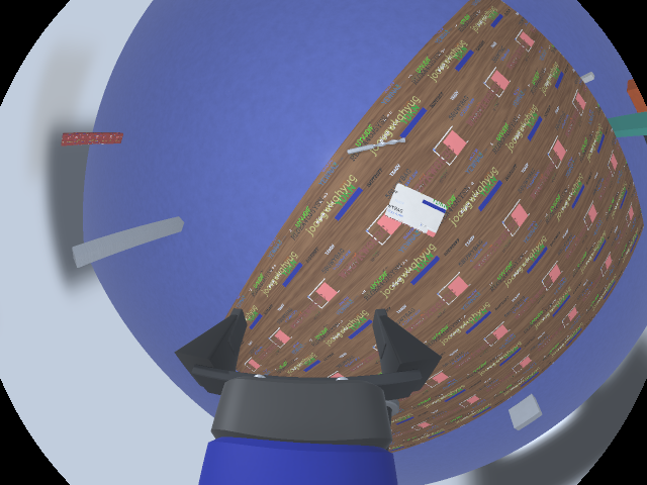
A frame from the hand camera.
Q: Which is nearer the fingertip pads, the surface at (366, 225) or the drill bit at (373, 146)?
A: The surface at (366, 225)
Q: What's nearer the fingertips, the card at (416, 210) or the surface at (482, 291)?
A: The card at (416, 210)
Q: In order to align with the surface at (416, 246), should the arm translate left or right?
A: Right
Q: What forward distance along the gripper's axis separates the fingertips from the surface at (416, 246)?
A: About 18.8 centimetres
